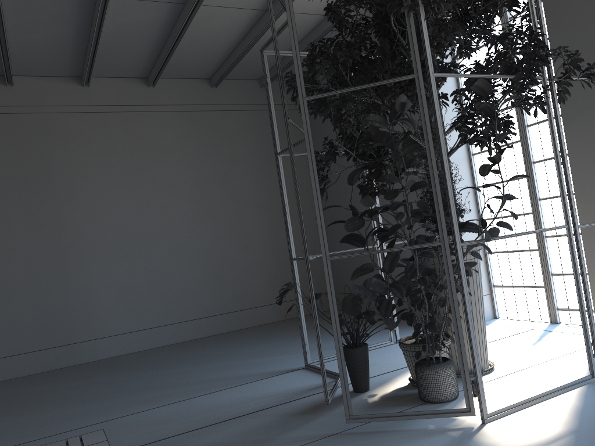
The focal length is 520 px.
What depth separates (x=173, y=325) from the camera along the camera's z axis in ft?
26.9

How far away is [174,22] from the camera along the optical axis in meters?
6.61

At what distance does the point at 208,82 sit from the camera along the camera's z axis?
8.88 m

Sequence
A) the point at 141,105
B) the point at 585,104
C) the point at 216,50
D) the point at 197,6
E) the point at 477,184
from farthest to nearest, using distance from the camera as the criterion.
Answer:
the point at 141,105 → the point at 216,50 → the point at 477,184 → the point at 197,6 → the point at 585,104

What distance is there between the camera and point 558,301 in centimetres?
572

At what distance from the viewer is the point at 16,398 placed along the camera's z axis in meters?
5.88

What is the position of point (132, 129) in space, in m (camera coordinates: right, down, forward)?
(-2.64, -1.50, 8.23)

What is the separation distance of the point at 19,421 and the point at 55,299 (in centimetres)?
288

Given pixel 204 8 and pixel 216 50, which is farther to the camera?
pixel 216 50

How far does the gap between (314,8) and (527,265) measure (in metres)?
4.21

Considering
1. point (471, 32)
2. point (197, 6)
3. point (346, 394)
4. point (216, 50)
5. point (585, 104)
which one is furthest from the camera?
point (216, 50)

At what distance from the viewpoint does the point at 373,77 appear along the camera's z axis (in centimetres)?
412

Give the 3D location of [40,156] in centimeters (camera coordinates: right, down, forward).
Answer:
(-379, -98, 760)

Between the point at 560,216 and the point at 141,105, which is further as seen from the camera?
the point at 141,105

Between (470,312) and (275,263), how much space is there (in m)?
5.99

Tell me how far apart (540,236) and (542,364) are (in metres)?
1.93

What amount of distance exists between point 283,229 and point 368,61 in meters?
5.36

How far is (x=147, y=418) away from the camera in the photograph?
4.38 metres

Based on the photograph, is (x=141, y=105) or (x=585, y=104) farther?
(x=141, y=105)

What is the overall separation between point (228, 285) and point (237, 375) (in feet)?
10.8

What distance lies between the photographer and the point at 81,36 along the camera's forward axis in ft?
21.7

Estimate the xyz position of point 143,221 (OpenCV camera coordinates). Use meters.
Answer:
(-2.44, -0.02, 8.17)

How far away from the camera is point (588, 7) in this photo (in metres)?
4.48
